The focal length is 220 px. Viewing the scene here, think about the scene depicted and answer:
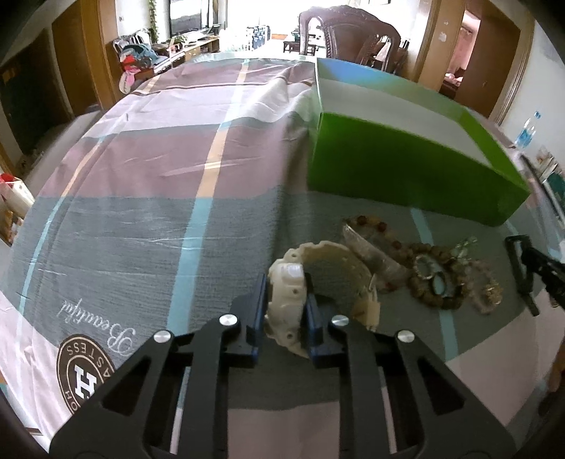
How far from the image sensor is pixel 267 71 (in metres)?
0.374

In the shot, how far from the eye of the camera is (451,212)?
178 millimetres

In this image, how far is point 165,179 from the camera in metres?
0.180

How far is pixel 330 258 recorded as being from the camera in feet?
0.410

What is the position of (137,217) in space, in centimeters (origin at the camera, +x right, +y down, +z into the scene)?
(-12.4, -0.6, 15.4)

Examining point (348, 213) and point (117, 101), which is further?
point (117, 101)

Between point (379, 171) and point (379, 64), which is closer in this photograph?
point (379, 171)

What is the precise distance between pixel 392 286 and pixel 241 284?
103mm

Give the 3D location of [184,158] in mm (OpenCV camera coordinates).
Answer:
(-100, -67, 198)

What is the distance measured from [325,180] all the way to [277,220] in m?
0.052

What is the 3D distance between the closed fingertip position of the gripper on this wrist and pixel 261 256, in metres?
0.024

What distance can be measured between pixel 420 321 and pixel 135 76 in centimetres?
318.4

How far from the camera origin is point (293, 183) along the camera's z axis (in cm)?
18.5

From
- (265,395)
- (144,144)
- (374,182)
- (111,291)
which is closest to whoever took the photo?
(265,395)

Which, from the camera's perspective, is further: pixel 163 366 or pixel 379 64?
pixel 379 64

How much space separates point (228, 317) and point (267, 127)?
213 mm

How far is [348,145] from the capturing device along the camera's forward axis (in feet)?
0.464

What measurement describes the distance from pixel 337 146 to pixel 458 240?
157mm

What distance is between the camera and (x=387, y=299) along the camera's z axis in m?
0.132

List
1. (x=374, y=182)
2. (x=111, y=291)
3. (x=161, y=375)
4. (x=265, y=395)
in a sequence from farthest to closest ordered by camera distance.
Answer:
(x=374, y=182) → (x=111, y=291) → (x=265, y=395) → (x=161, y=375)

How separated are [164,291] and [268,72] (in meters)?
0.440

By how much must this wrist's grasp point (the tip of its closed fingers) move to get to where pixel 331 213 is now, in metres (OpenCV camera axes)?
(0.038, -0.044, 0.040)

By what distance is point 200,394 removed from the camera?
0.138 feet

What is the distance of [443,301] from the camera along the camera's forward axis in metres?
0.125

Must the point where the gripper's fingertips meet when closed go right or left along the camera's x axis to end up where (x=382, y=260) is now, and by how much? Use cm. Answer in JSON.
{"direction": "right", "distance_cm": 6.3}

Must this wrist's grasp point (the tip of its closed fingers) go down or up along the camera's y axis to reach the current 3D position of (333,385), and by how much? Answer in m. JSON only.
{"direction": "down", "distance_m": 0.059}

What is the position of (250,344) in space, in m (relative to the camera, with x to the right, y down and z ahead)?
(-0.012, 0.043, 0.069)
